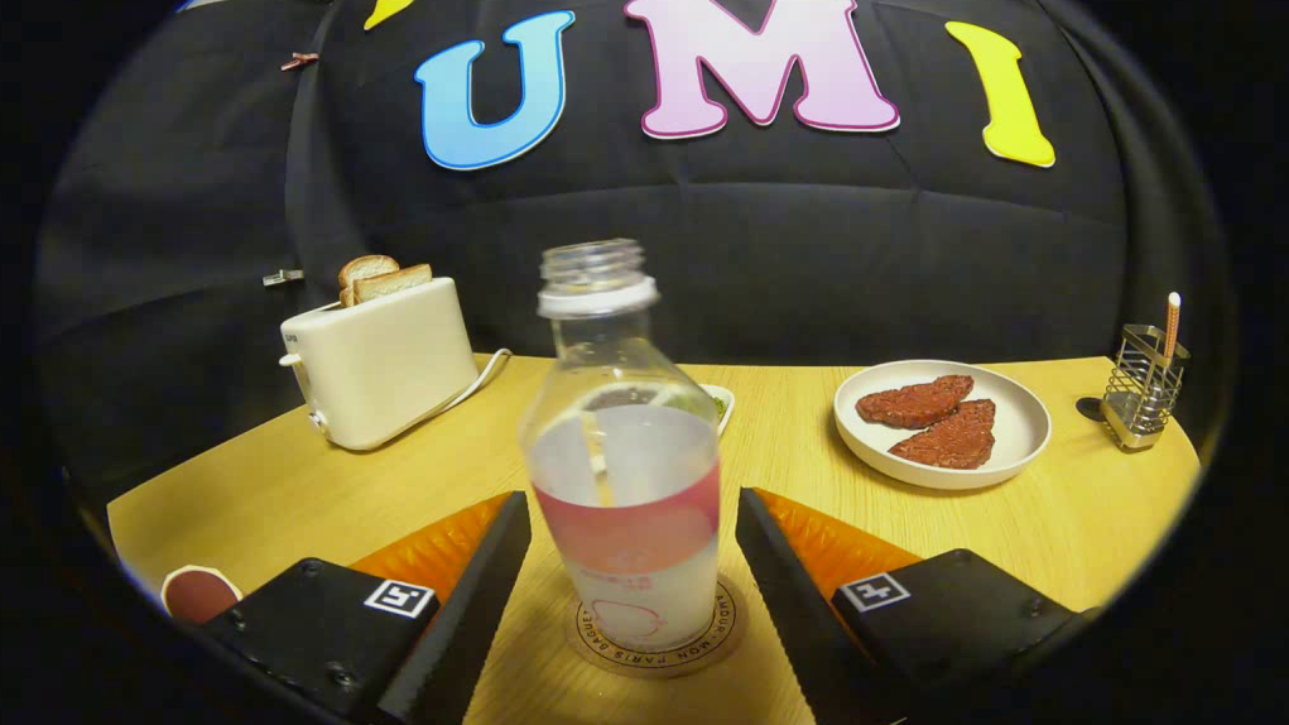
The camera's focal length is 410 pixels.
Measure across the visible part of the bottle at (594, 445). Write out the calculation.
Real size ≈ 5.4 cm
Edge pixels: (520, 445), (718, 445)
Size in pixels = 718 - 520 = 198 px
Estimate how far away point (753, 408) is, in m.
0.368
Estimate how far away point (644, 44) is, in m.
0.438
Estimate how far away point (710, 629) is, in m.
0.136
